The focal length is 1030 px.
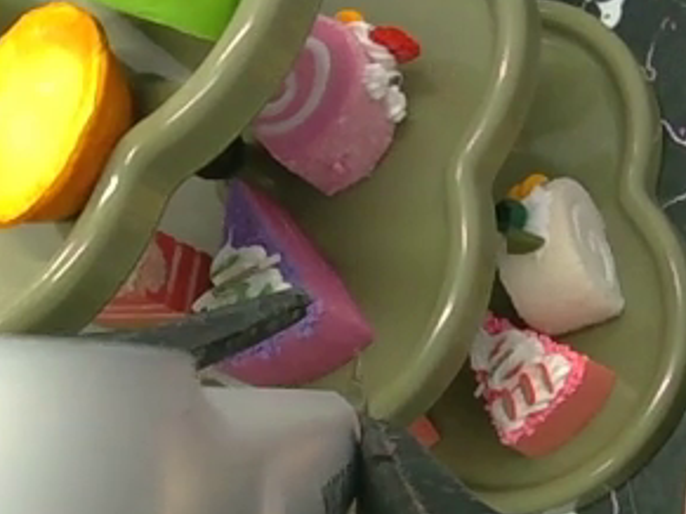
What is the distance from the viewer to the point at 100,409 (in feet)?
0.224

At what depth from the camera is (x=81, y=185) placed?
0.258m

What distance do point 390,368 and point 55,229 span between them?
121 mm

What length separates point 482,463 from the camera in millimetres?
444

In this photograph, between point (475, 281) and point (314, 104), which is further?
point (314, 104)

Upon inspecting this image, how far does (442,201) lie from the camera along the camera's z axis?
1.152ft

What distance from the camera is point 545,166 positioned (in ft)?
1.568

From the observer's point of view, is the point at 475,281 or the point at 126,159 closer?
the point at 126,159

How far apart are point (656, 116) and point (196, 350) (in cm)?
33.1

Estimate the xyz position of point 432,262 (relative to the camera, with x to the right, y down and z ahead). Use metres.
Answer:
(0.029, 0.002, 0.345)

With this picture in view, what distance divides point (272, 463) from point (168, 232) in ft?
0.951

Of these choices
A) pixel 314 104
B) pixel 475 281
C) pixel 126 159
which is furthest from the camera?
pixel 314 104

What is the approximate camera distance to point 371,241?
1.193ft

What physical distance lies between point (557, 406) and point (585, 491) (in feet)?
0.124

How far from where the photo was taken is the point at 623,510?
0.417 metres

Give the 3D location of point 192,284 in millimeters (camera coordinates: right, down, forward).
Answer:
(-57, 10, 383)

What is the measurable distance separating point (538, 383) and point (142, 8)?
0.760ft

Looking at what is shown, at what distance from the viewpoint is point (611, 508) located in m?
0.420

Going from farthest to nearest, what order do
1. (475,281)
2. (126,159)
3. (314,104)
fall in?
(314,104) → (475,281) → (126,159)

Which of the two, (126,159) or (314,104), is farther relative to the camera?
(314,104)

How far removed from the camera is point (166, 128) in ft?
0.829

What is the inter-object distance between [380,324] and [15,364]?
28.7cm

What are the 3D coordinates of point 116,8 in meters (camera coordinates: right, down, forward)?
(-0.055, -0.060, 0.246)
